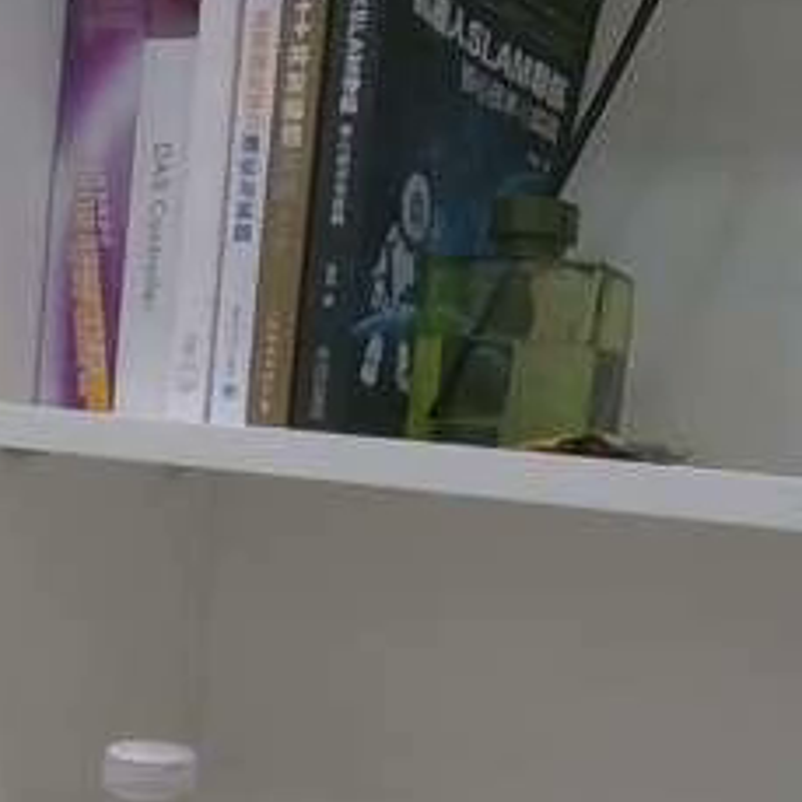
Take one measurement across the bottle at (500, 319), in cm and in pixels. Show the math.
Physical span ≈ 9.7 cm
Edges: (419, 313), (632, 330)
Span in the image = √((632 − 419)² + (330 − 313)²) = 214 px
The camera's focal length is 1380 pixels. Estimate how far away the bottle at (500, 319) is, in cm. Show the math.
Depth = focal length × physical span / span in the image = 1380 × 9.7 / 214 = 62.6 cm
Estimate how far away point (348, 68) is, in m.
0.574
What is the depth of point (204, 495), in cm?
80.1
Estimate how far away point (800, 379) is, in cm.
69.7
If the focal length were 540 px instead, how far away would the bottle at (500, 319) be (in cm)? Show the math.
Depth = focal length × physical span / span in the image = 540 × 9.7 / 214 = 24.5 cm
